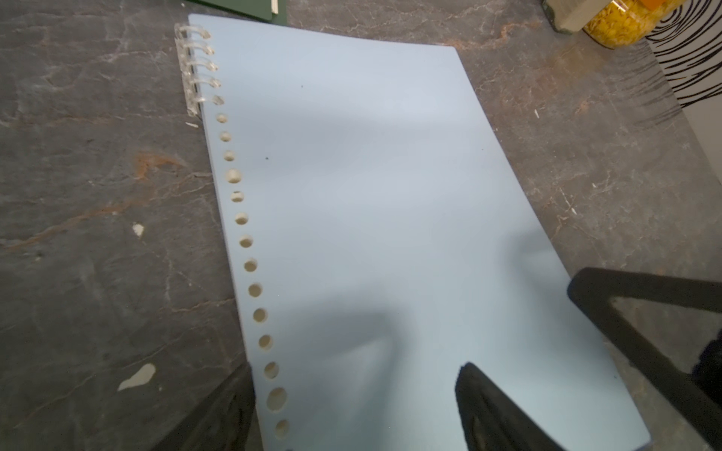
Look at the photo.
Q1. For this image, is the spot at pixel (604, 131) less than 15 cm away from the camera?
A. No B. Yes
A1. A

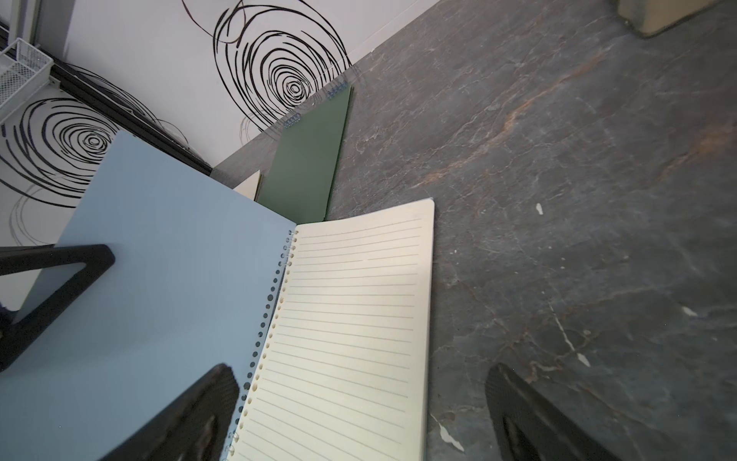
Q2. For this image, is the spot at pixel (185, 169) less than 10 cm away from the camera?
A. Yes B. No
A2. B

